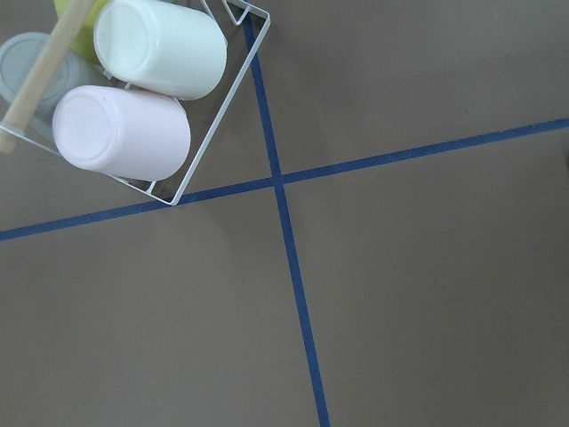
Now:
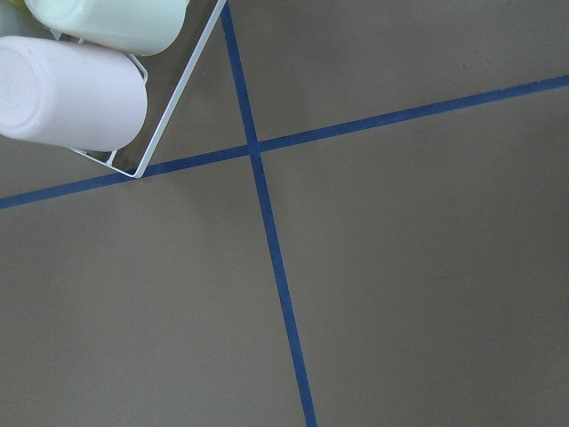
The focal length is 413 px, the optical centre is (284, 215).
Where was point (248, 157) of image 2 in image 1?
[272, 188]
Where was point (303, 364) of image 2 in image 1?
[320, 380]
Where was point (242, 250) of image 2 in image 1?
[265, 272]
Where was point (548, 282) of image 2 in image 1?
[548, 306]
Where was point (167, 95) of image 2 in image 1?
[202, 134]
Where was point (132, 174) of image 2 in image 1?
[169, 202]
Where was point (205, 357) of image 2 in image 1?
[229, 371]
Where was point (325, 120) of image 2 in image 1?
[342, 156]
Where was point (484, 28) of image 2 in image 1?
[483, 78]
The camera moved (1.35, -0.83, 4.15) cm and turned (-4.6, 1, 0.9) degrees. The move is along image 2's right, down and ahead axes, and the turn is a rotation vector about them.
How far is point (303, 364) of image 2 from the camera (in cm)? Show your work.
Match in image 1: (320, 380)
Lens distortion: small
Corrected for the turn = (320, 380) rotated by (4.6, -1, -0.9) degrees = (314, 342)
Shift in y = 342 - 364 = -22 px
Pixels from centre = 342 - 215 = 127 px
Depth = (focal length * move down - pixels from centre * move ahead) / shift = (413 * (-0.83) - 127 * 4.15) / (-22) = (-342.79 - 527.05) / (-22) = -869.84 / (-22) = 39.5 cm
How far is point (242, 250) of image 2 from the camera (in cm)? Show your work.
Match in image 1: (265, 272)
Lens distortion: small
Corrected for the turn = (265, 272) rotated by (4.6, -1, -0.9) degrees = (259, 239)
Shift in x = 259 - 242 = 17 px
Pixels from centre = 259 - 284 = -25 px
Depth = (focal length * move right - pixels from centre * move ahead) / shift = (413 * 1.35 - (-25) * 4.15) / 17 = (557.55 - (-103.75)) / 17 = 661.3 / 17 = 38.9 cm
